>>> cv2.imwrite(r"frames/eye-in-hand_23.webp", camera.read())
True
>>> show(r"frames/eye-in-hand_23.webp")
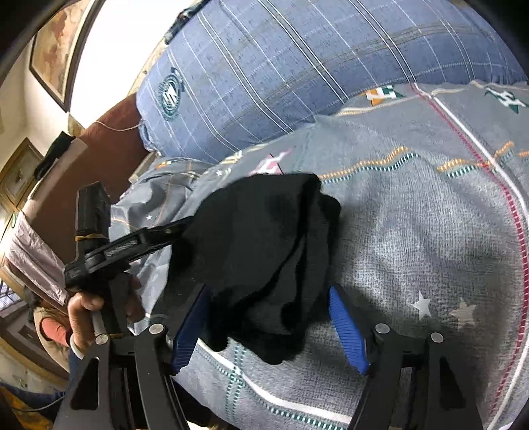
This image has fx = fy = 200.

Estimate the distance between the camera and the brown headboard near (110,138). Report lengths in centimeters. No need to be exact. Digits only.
59
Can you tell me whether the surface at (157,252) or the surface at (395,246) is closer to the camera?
surface at (395,246)
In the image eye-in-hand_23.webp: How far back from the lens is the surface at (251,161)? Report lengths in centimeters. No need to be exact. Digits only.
39
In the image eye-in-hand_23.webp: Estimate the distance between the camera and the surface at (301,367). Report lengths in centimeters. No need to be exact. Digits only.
11
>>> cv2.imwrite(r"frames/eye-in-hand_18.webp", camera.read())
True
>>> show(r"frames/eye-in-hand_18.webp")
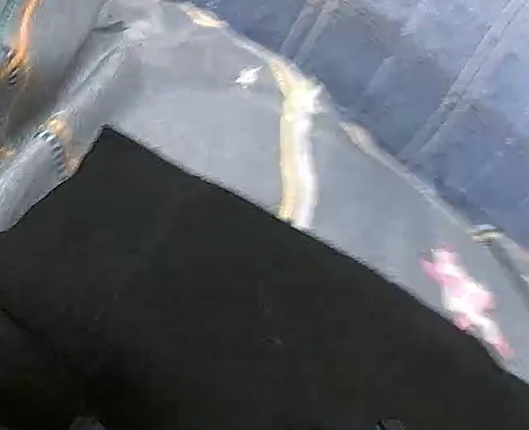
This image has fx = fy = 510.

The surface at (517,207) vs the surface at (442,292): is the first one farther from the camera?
Yes
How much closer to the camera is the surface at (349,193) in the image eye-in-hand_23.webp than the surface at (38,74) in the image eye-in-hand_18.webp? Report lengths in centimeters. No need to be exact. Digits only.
3
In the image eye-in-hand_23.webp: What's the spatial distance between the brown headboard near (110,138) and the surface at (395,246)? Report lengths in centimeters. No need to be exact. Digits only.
96
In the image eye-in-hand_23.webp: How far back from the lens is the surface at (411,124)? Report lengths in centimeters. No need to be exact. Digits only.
16
